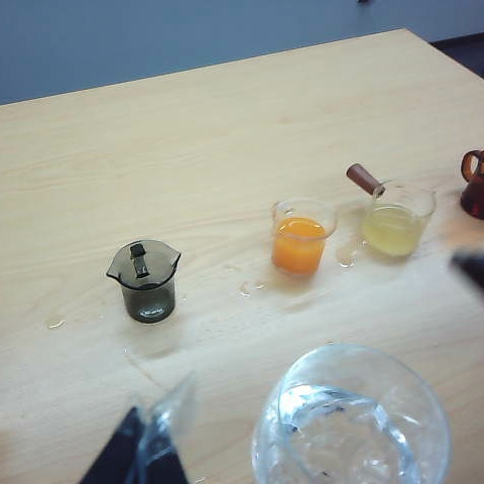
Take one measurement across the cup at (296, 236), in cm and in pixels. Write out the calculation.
Actual size ≈ 5.3 cm
Endpoints: (273, 236), (329, 236)
Size in the image = 329 − 273 = 56 px
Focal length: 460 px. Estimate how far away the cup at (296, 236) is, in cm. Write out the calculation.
Distance = focal length × actual size / size in the image = 460 × 5.3 / 56 = 43.5 cm
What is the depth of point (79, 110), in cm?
70.7
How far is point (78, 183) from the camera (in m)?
0.591
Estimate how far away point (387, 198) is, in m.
0.530
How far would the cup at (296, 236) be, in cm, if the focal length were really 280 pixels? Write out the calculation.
Distance = focal length × actual size / size in the image = 280 × 5.3 / 56 = 26.5 cm
